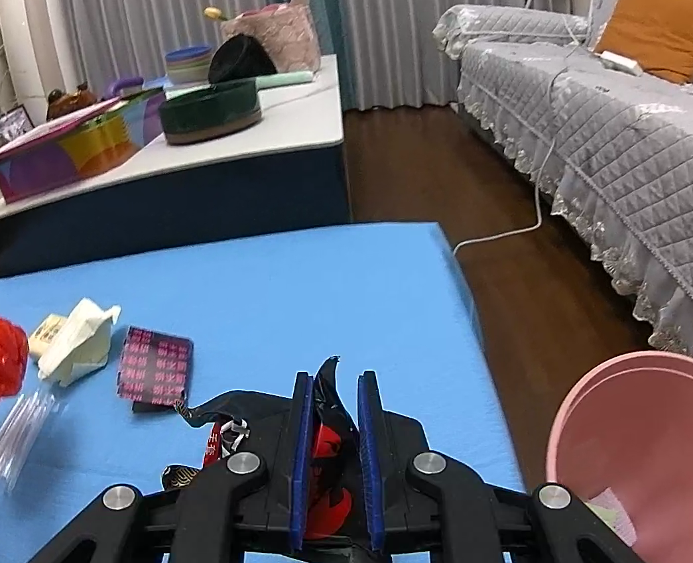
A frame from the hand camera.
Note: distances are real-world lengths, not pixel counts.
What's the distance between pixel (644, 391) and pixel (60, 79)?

239.5 cm

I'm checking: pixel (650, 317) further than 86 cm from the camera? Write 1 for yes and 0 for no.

0

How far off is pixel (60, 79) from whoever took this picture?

150.3 cm

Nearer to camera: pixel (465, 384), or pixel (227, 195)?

pixel (465, 384)

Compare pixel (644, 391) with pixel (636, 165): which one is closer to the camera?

pixel (644, 391)

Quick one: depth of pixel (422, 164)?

144.5 cm

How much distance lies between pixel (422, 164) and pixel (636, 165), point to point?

93.6 cm

